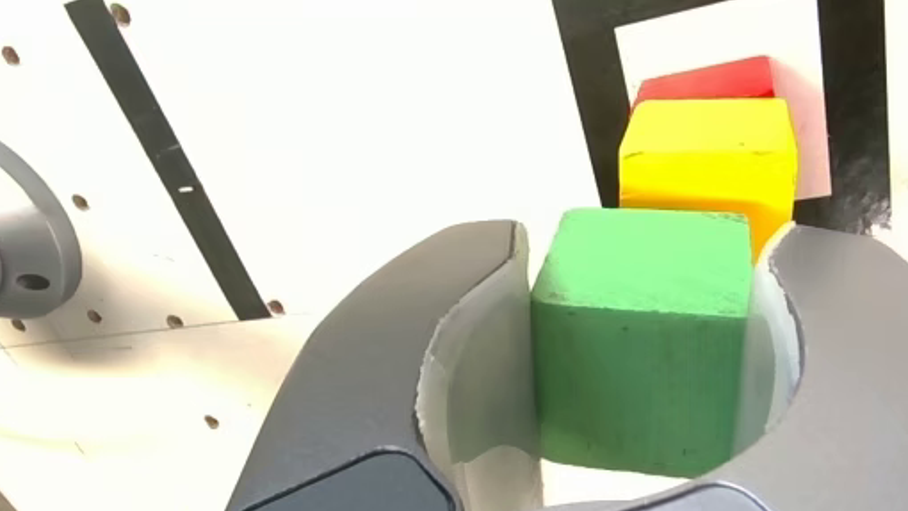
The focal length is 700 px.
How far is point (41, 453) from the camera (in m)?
0.45
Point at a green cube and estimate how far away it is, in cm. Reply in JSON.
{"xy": [643, 380], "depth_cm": 11.4}
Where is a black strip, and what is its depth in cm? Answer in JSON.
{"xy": [100, 34], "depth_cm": 27.5}
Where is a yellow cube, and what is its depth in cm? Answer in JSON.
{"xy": [695, 154], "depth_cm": 15.8}
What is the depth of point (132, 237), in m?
0.33
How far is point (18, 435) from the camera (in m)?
0.45
